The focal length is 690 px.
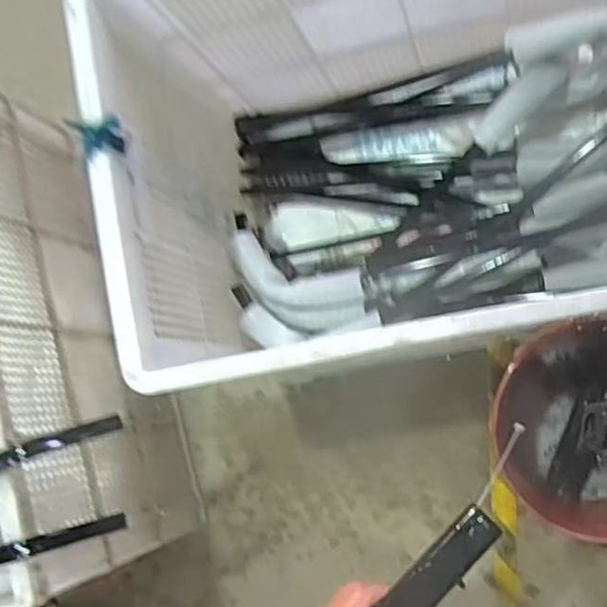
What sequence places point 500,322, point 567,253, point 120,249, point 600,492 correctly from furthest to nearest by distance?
point 567,253, point 600,492, point 120,249, point 500,322

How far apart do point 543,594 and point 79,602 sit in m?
0.91

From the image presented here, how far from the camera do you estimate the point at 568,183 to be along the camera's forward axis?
42.97 inches

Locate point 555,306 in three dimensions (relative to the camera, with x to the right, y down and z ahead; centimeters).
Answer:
(29.2, 0.3, 76.4)

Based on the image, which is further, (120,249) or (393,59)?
(393,59)

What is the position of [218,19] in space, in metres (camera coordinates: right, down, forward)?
(-0.118, -0.431, 1.151)

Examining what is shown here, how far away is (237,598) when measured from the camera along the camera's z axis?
4.537 feet

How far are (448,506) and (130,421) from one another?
0.60m

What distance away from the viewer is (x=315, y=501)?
1.36 metres

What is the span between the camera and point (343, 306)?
3.912 feet

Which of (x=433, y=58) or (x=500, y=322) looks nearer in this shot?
(x=500, y=322)

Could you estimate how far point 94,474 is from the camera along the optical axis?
1156 mm

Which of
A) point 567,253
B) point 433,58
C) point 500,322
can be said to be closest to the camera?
point 500,322

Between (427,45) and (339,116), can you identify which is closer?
(427,45)

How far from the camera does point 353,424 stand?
4.429 ft

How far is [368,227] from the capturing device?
52.53 inches

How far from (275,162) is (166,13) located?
367 mm

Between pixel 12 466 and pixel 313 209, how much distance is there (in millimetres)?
700

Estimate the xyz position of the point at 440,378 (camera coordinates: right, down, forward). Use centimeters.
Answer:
(26.5, 14.5, 129.6)

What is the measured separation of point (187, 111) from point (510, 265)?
64.0 centimetres

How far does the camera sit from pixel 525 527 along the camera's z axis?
1210 millimetres

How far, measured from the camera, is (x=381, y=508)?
129.4 cm

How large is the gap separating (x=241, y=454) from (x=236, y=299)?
14.45 inches
